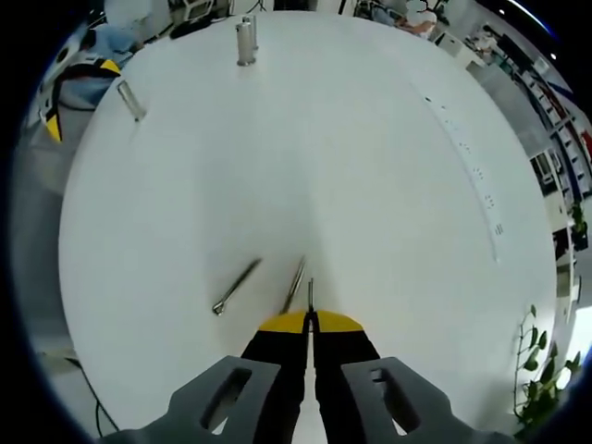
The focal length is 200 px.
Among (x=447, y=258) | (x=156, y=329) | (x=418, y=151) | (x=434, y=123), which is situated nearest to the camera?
(x=156, y=329)

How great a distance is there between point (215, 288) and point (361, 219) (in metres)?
0.117

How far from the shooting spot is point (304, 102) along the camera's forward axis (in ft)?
0.560

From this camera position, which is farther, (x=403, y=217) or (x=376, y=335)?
(x=403, y=217)

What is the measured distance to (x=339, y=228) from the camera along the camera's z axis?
141mm

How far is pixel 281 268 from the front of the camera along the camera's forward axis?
0.128 m

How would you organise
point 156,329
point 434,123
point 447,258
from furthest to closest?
point 434,123
point 447,258
point 156,329

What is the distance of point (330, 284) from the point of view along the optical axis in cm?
13.0

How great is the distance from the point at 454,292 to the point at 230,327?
0.195 meters

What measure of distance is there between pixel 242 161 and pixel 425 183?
0.553 feet

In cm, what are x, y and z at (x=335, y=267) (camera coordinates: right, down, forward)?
(2.0, 3.0, 13.3)

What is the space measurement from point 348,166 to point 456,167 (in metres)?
0.152

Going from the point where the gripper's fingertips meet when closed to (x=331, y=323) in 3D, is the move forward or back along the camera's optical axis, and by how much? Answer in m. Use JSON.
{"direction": "back", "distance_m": 0.037}

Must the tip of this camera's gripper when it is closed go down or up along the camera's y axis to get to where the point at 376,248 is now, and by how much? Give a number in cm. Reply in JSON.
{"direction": "up", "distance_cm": 4.4}

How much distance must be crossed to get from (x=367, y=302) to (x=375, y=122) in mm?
172

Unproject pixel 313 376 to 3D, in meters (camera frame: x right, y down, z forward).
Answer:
(0.005, 0.111, 0.112)

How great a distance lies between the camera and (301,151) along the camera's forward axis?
0.154 meters

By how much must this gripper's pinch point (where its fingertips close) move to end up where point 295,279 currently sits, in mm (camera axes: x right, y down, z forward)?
(-11, -25, 2)

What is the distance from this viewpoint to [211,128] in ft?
0.494

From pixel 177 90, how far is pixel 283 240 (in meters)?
0.238

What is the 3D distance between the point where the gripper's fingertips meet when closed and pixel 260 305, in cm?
3.6

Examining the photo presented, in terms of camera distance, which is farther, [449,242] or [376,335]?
[449,242]

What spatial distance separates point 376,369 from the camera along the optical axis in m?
0.049

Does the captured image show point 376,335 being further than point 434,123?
No

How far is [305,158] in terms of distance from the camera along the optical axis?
0.500 feet

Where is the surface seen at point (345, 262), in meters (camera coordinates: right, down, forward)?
(0.028, 0.026, 0.135)

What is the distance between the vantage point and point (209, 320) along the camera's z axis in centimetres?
11.2
